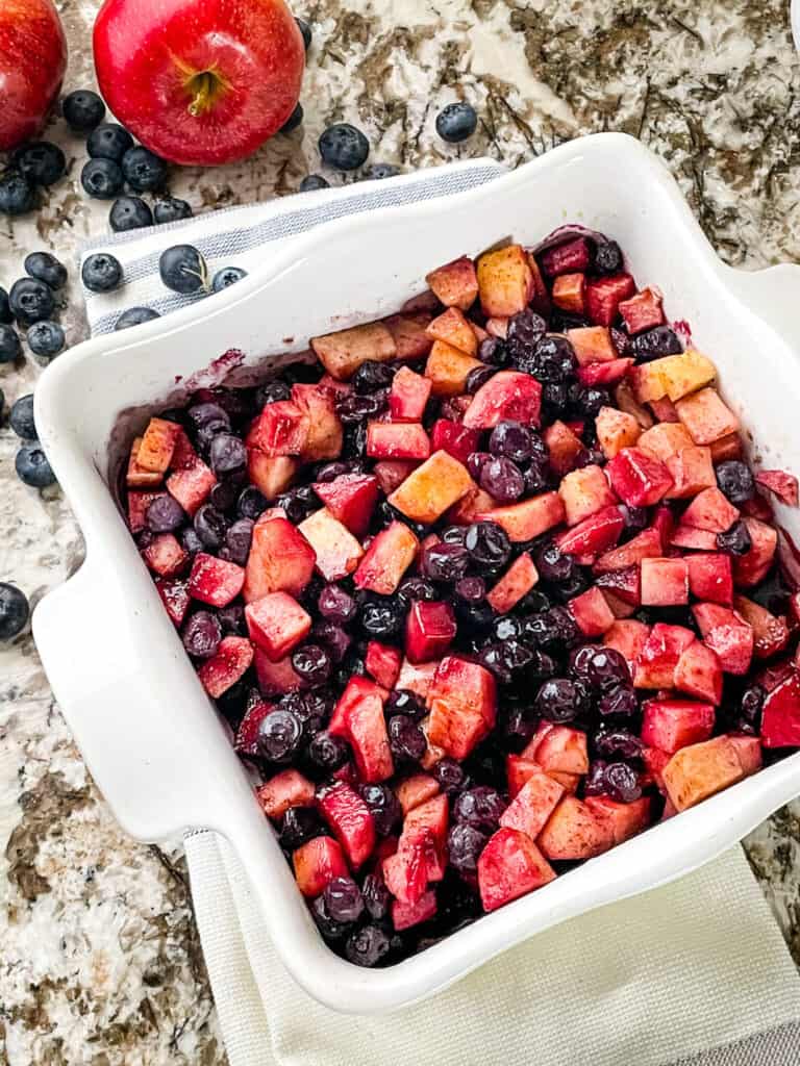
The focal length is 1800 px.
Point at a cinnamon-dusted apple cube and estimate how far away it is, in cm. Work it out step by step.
Location: (277, 560)
Edges: (261, 598), (288, 521)
Size in pixels = sqrt((288 - 261)^2 + (598 - 521)^2) = 82 px
Actual size ≈ 2.9 cm
Distance from the camera = focal length * actual size / size in pixels = 1800 * 2.9 / 82 = 63.7 cm
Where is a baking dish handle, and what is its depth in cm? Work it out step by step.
Location: (138, 709)
Edges: (68, 581), (219, 831)
Size in pixels = sqrt((219 - 68)^2 + (831 - 581)^2) = 292 px
Actual size ≈ 9.3 cm
Distance from the camera = focal length * actual size / size in pixels = 1800 * 9.3 / 292 = 57.3 cm
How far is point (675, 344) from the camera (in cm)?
65.8
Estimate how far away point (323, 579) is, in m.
0.633
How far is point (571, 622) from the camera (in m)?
0.622
